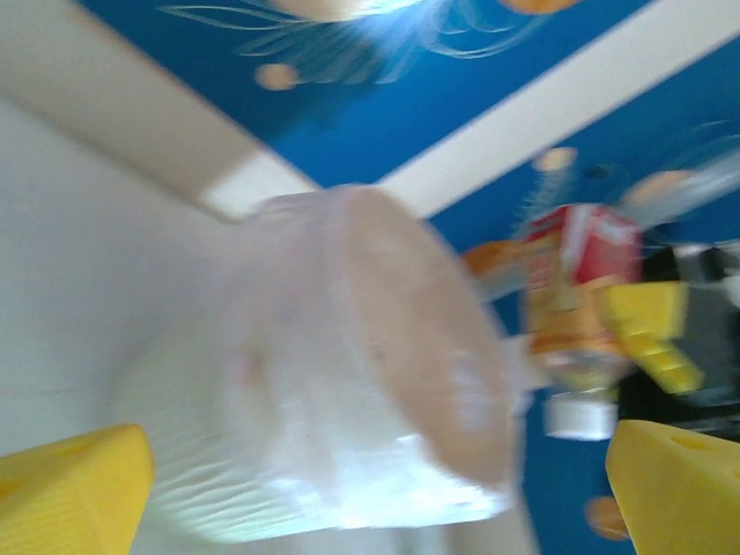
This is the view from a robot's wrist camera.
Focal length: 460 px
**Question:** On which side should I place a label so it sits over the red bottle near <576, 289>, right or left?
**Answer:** right

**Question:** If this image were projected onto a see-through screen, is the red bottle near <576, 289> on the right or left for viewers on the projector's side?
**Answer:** right

